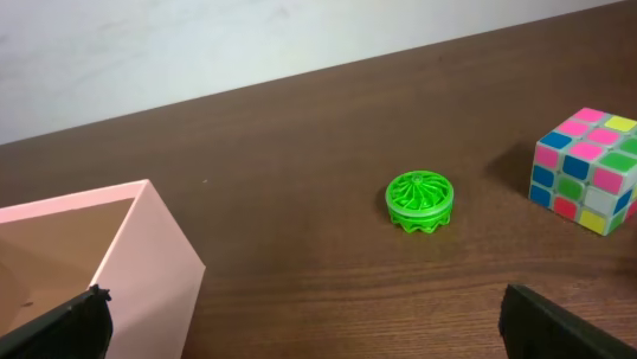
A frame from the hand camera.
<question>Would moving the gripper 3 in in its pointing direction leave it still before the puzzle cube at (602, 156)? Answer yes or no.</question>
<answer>yes</answer>
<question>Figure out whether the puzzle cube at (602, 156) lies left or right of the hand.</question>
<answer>right</answer>
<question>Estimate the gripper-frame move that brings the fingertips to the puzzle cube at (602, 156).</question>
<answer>7.7 in to the right / 0.9 in down / 6.1 in forward</answer>
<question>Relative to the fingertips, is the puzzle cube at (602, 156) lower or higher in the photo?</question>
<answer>higher</answer>
